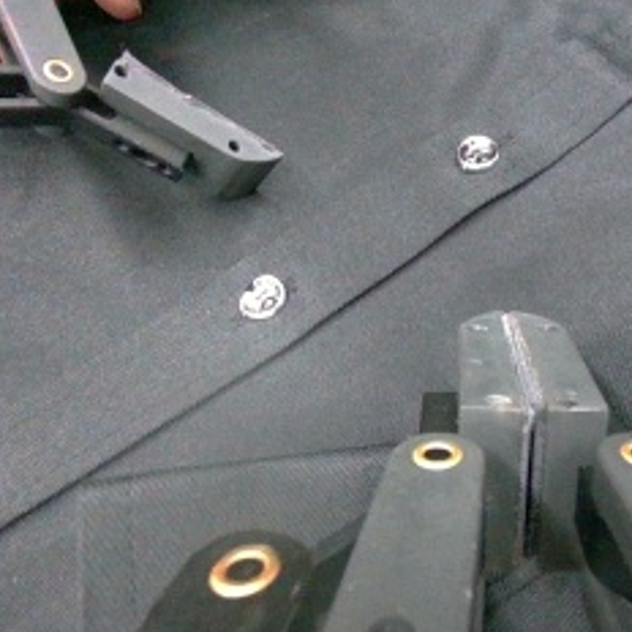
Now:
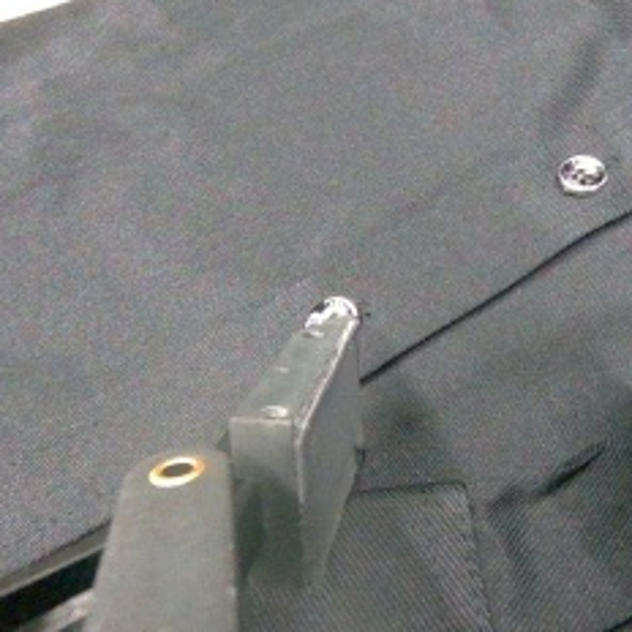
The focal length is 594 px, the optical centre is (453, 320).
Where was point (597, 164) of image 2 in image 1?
[491, 143]
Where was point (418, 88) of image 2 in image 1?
[337, 81]
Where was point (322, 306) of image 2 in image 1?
[254, 285]
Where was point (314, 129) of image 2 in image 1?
[246, 125]
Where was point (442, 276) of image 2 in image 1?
[357, 251]
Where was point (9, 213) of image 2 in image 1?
out of view
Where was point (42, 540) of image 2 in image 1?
[29, 495]
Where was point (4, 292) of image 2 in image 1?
out of view
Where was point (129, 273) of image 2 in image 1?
[88, 267]
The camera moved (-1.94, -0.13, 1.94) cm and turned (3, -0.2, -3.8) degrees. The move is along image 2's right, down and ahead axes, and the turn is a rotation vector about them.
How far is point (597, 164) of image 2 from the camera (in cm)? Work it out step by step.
In image 1: (491, 143)
Lens distortion: small
With the camera's turn undone = (491, 143) rotated by (-3, 0.2, 3.8) degrees = (503, 179)
Shift in x = 503 − 597 = -94 px
Pixels from centre = 503 − 453 = 50 px
Depth = (focal length × move right − pixels from centre × move ahead) / shift = (594 × (-1.94) − 50 × 1.94) / (-94) = (-1152.36 − 97) / (-94) = -1249.36 / (-94) = 13.3 cm
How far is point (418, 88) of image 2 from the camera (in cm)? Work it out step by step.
In image 1: (337, 81)
Lens distortion: small
With the camera's turn undone = (337, 81) rotated by (-3, 0.2, 3.8) degrees = (356, 110)
Shift in x = 356 − 418 = -62 px
Pixels from centre = 356 − 453 = -97 px
Depth = (focal length × move right − pixels from centre × move ahead) / shift = (594 × (-1.94) − (-97) × 1.94) / (-62) = (-1152.36 − (-188.18)) / (-62) = -964.18 / (-62) = 15.6 cm
